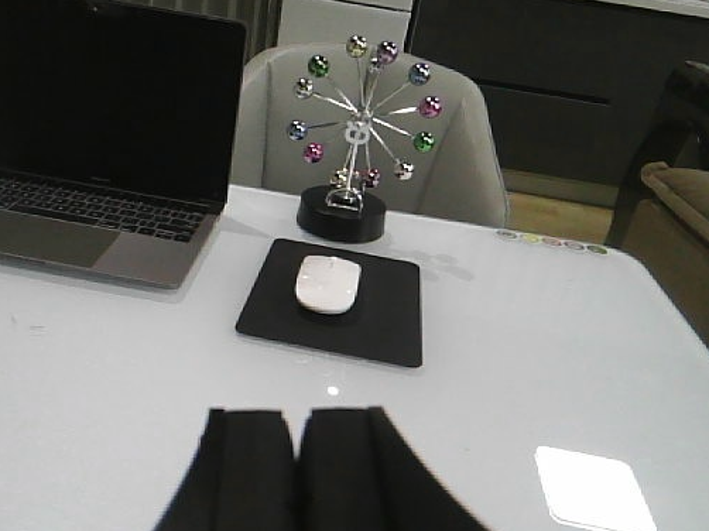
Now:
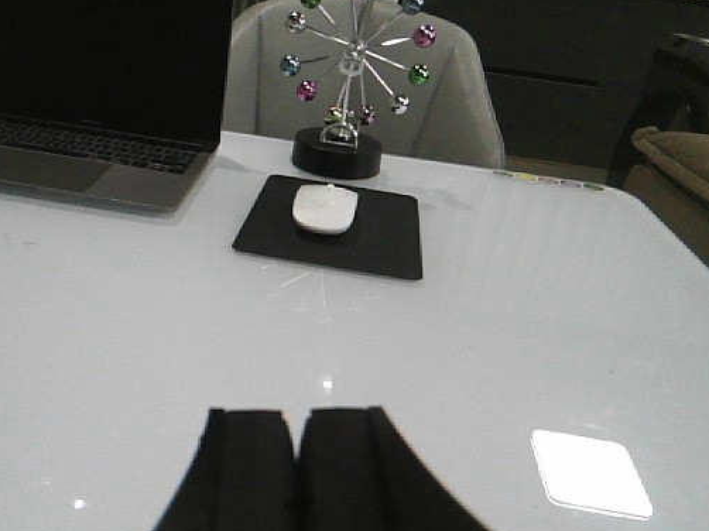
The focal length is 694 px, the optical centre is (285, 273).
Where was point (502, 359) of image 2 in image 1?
[496, 463]
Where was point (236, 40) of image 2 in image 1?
[245, 88]
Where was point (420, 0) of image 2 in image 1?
[426, 70]
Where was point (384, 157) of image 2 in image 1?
[389, 215]
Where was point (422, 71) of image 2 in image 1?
[428, 138]
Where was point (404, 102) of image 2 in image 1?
[409, 168]
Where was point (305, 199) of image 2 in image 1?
[308, 276]
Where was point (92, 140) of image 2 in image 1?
[101, 201]
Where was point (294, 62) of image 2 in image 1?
[301, 128]
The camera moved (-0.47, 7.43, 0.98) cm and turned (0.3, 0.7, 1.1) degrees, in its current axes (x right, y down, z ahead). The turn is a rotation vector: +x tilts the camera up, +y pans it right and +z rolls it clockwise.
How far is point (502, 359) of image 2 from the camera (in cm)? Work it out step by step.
Match in image 1: (496, 463)
Lens distortion: small
With the camera's turn undone = (496, 463) rotated by (-0.3, -0.7, -1.1) degrees = (491, 462)
Parallax in y = 462 − 359 = 103 px
Pixels from centre = 462 − 273 = 189 px
Depth = (focal length × move down − pixels from centre × move ahead) ÷ parallax = (694 × 7.43 − 189 × 0.98) ÷ 103 = (5156.42 − 185.22) ÷ 103 = 4971.2 ÷ 103 = 48.3 cm
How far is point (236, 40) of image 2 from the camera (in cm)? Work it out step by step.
Match in image 1: (245, 88)
Lens distortion: small
With the camera's turn undone = (245, 88) rotated by (-0.3, -0.7, -1.1) degrees = (233, 93)
Parallax in y = 93 − 40 = 53 px
Pixels from centre = 93 − 273 = -180 px
Depth = (focal length × move down − pixels from centre × move ahead) ÷ parallax = (694 × 7.43 − (-180) × 0.98) ÷ 53 = (5156.42 − (-176.4)) ÷ 53 = 5332.82 ÷ 53 = 100.6 cm
